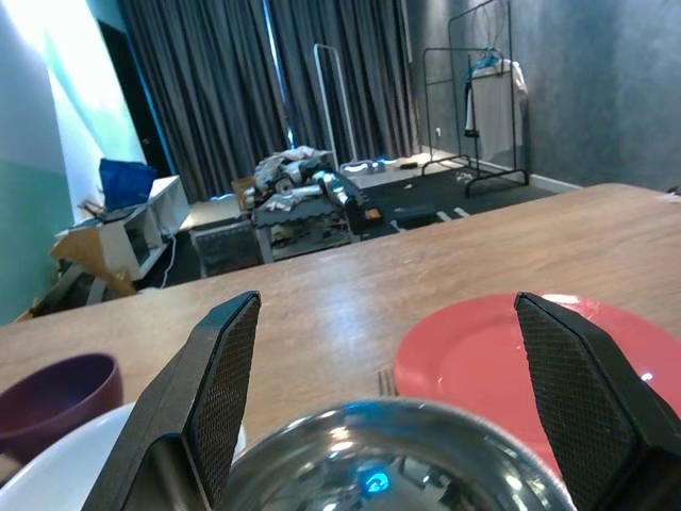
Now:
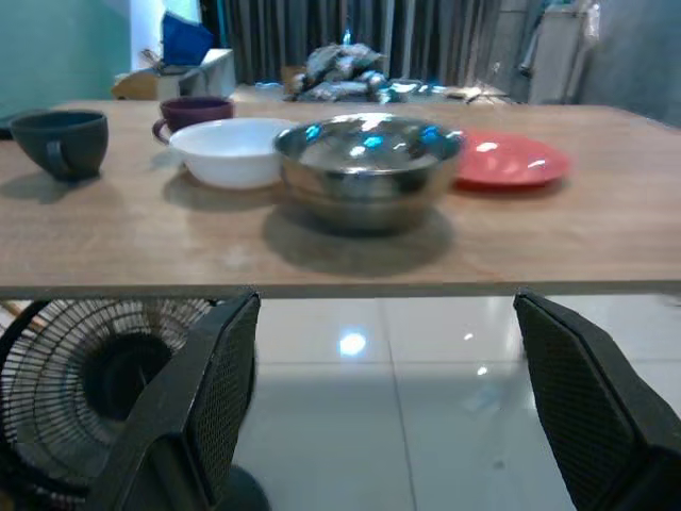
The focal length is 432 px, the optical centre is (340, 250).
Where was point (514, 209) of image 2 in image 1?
hidden
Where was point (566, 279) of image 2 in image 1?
out of view
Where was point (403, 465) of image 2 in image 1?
out of view
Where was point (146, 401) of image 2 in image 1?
on the gripper
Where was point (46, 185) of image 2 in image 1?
out of view
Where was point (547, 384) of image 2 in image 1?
on the gripper
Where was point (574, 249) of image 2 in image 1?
out of view
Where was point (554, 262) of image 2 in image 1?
out of view
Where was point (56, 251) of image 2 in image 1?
out of view
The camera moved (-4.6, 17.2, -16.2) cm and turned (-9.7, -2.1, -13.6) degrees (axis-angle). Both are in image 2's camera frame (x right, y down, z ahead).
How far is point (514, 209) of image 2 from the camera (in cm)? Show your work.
Match in image 1: hidden, so can't triangulate
Estimated depth ≈ 42.7 cm
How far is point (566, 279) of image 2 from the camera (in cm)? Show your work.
Match in image 1: out of view, so can't triangulate
Estimated depth ≈ 32.2 cm
